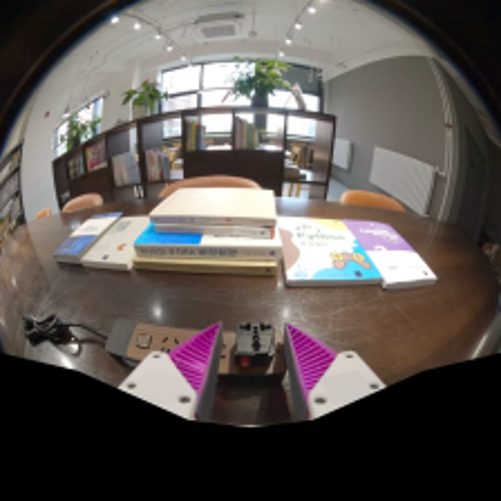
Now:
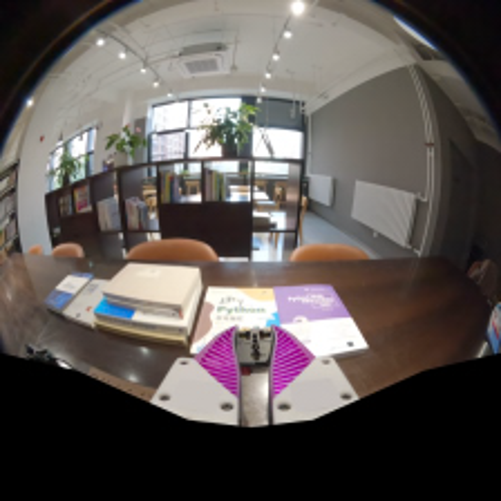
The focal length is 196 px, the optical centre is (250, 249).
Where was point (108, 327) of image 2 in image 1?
[156, 263]
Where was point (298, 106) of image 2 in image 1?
[315, 72]
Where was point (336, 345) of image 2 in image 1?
[415, 273]
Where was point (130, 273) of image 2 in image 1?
[185, 196]
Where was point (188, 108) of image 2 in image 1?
[201, 72]
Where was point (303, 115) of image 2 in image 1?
[319, 81]
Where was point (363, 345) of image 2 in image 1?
[433, 276]
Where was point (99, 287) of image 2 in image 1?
[133, 223]
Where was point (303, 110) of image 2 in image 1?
[319, 77]
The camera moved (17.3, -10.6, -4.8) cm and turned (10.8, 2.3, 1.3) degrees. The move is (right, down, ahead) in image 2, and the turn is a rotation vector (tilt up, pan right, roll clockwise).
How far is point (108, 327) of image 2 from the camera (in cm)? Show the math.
In image 1: (156, 263)
Lens distortion: too large to triangulate
Estimated depth ≈ 36.3 cm
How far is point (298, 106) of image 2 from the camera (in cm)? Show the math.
In image 1: (315, 72)
Lens distortion: too large to triangulate
Estimated depth ≈ 485.6 cm
